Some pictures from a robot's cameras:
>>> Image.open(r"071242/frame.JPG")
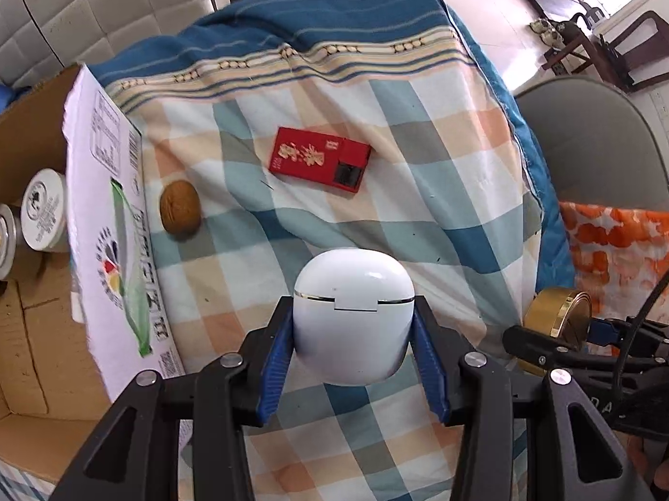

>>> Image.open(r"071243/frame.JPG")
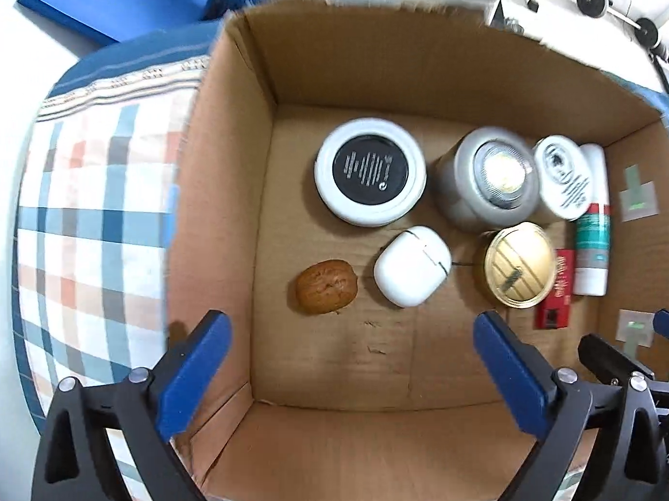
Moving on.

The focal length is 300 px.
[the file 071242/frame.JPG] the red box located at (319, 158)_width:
4 cm
